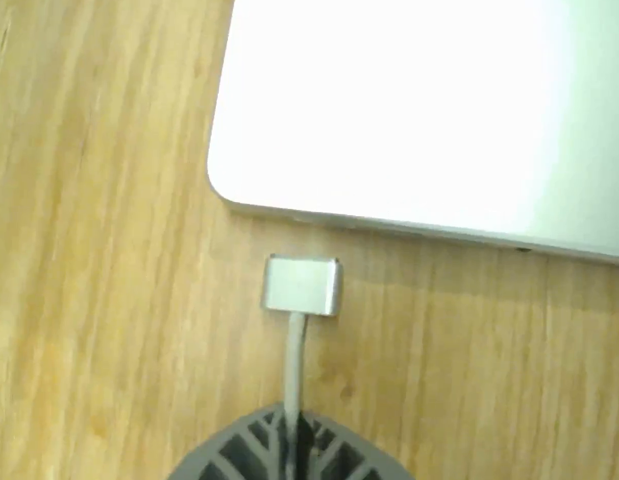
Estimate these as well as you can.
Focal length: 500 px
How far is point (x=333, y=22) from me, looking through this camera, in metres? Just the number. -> 0.114
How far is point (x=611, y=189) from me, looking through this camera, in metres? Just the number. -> 0.108
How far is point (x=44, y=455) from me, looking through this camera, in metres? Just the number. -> 0.117
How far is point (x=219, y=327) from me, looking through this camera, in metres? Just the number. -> 0.121
